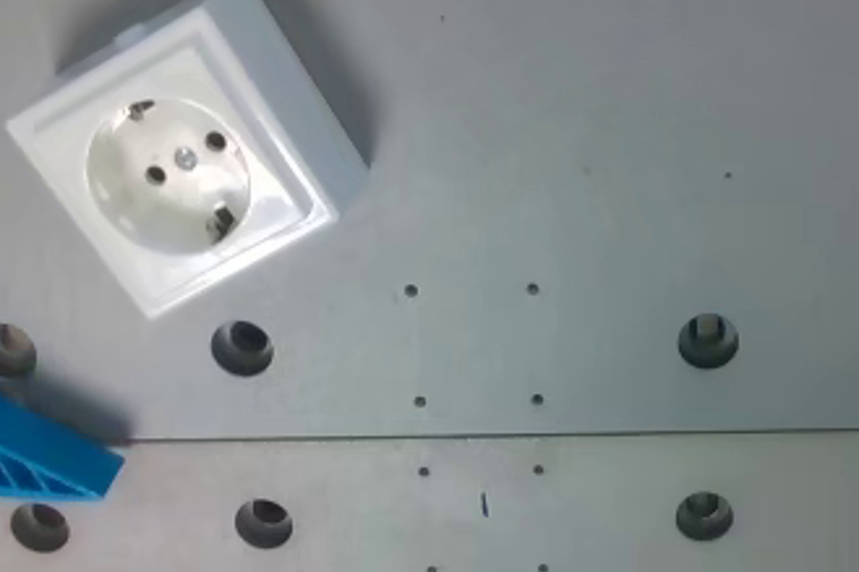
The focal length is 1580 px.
the socket @ (191, 147) - width: 71 mm.
